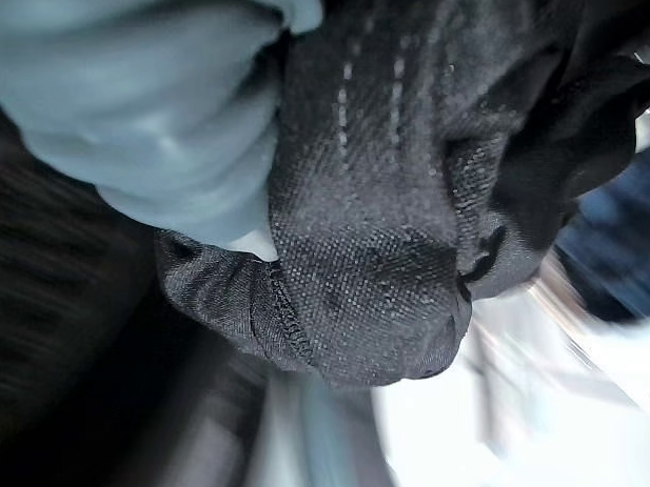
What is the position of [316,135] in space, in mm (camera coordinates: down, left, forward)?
(-22, 2, 70)

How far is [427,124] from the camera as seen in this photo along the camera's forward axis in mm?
70

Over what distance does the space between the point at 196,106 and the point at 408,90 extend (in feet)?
0.131

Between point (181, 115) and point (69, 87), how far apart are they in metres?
0.018

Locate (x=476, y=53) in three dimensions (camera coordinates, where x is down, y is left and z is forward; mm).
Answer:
(-37, -30, 69)

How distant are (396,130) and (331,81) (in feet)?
0.053

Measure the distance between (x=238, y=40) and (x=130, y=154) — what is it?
3.1cm

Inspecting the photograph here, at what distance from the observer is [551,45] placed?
79 millimetres

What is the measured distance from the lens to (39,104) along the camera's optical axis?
0.060 m

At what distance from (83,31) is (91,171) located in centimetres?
3.1

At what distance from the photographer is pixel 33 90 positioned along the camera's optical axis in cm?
5.7

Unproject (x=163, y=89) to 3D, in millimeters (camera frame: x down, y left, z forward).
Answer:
(-27, 28, 59)

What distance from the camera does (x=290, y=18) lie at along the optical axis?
0.207 ft

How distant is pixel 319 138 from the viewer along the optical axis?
7.0cm

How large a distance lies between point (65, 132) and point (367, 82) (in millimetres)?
61

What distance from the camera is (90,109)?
0.060 m

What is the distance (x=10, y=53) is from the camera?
0.052m

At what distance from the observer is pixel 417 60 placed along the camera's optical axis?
64 millimetres
